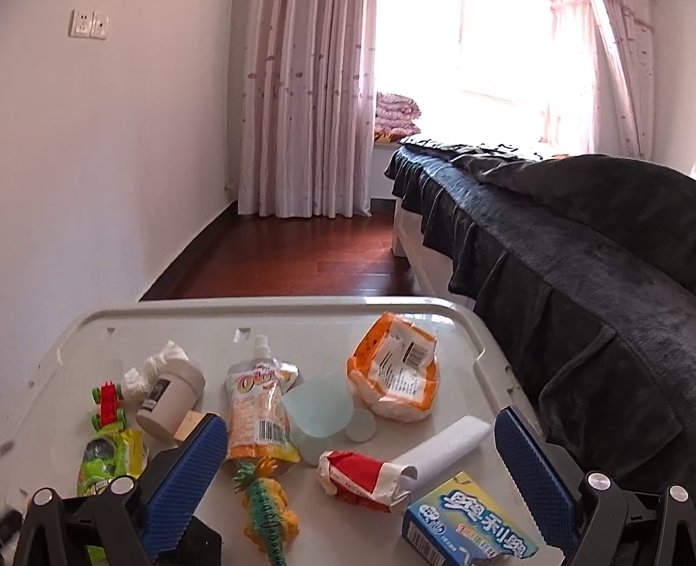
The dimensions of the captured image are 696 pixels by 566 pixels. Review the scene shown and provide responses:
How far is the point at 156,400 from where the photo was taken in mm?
255

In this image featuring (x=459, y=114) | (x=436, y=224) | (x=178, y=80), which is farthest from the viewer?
(x=459, y=114)

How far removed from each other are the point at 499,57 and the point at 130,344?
2783 mm

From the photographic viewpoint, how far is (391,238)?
1.717m

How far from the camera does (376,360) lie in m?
0.305

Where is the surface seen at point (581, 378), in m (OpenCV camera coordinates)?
(0.221, 0.083, 0.246)

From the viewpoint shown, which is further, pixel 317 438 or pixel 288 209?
pixel 288 209

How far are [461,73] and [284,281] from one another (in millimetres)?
1950

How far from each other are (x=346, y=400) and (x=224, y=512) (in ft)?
0.473

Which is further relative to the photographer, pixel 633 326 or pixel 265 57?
pixel 265 57

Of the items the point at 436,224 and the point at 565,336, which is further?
the point at 436,224

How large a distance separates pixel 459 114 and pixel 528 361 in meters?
2.209

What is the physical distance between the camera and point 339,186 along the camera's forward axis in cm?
190.4

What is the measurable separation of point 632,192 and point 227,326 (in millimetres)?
586

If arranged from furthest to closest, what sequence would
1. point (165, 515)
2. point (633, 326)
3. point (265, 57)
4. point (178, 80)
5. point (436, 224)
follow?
point (265, 57) > point (178, 80) > point (436, 224) > point (633, 326) > point (165, 515)

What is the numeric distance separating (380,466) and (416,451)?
5.4cm

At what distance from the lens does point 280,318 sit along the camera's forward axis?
1.449 feet

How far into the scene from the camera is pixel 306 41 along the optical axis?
1469mm

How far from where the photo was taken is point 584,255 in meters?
0.326

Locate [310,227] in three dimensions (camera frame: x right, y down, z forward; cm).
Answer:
(-21.3, -31.5, 183.9)

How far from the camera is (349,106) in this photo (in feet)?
5.494

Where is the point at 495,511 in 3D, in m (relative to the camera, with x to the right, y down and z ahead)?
(0.098, 0.148, 0.163)

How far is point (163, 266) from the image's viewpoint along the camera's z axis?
1141mm
